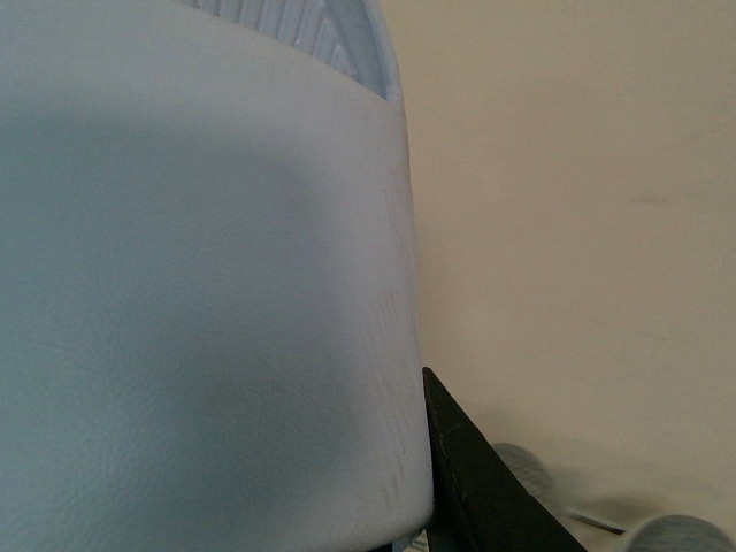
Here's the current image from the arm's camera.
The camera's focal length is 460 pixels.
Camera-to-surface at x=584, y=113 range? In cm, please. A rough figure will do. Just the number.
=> 22
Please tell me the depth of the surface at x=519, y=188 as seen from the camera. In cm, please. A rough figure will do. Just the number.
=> 25
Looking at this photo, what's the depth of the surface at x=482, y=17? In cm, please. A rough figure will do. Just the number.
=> 20
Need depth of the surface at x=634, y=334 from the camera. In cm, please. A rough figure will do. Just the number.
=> 29
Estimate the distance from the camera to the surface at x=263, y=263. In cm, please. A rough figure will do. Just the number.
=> 7
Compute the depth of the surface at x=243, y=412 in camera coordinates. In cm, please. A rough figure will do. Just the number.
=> 6
